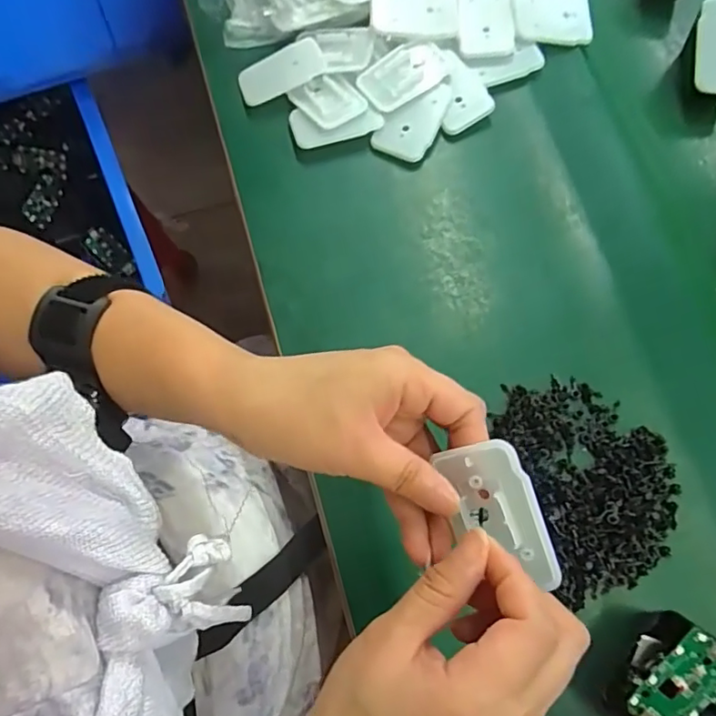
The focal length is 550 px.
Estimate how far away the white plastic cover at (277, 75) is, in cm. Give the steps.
Edge pixels: (241, 94), (321, 50)
Physical size ≈ 7.3 cm
Apparent size = √((321 − 241)² + (94 − 50)²) = 91 px
Distance = focal length × physical size ÷ apparent size = 550 × 7.3 ÷ 91 = 44.1 cm
